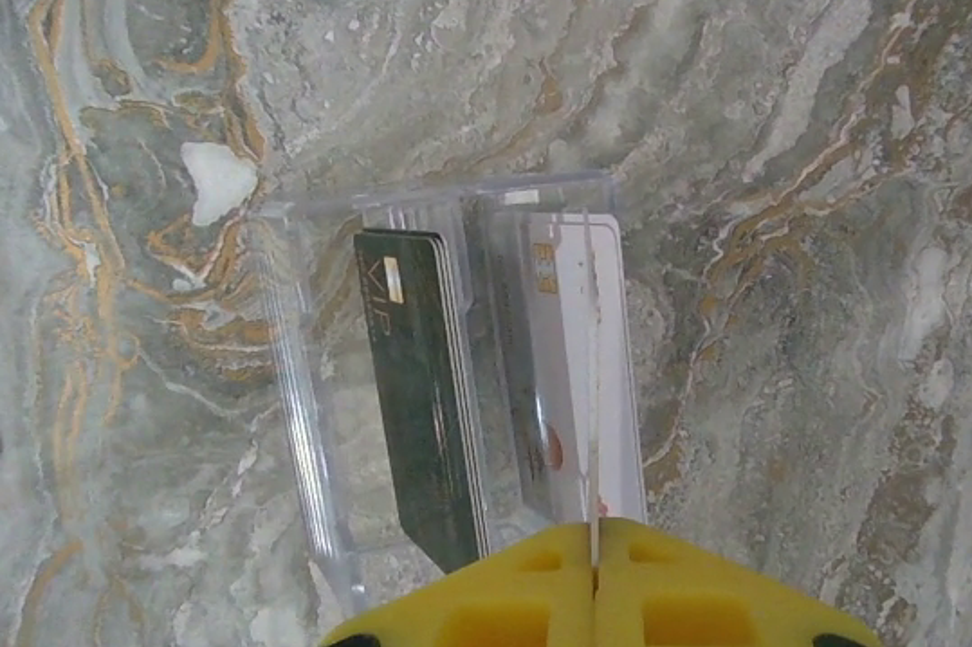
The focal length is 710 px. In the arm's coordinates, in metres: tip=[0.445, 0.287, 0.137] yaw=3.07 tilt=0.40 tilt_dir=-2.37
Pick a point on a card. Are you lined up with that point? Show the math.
Card: at (415, 341)
Where the gripper would land: (478, 355)
Gap right in the image ≈ -0.018 m
Gap up in the image ≈ 0.012 m
Image right, in the arm's axes = (cos(yaw), sin(yaw)) = (cos(3.07), sin(3.07)) = (-0.997, 0.072)
Image up, in the arm's axes = (-sin(yaw), cos(yaw)) = (-0.072, -0.997)
Move = gap right × image right + gap up × image up = -0.018 × (-0.997, 0.072) + 0.012 × (-0.072, -0.997) = (0.017, -0.013) m
New position = tip + move = (0.445, 0.287) + (0.017, -0.013) = (0.462, 0.274) m
Distance to move = √(0.017² + (-0.013)²) = 0.021 m
Lined up (within 0.02 m)? 0.021 ≥ 0.02, so no
